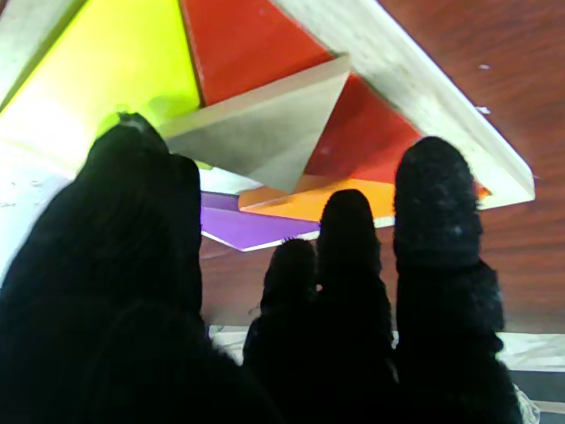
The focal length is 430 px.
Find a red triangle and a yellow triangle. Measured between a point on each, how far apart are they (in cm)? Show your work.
Red triangle: at (252, 45), depth ≈ 10.2 cm
Yellow triangle: at (114, 65), depth ≈ 11.7 cm
Difference in the image plane ≈ 3.7 cm
Depth difference = 11.7 − 10.2 = 1.5 cm
Distance = √(difference in the image plane² + depth difference²) = √(3.7² + 1.5²) = 4.0 cm
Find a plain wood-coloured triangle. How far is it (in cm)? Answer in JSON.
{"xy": [252, 135], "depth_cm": 12.1}
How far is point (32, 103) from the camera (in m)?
0.138
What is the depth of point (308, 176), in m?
0.155
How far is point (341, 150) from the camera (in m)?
0.138
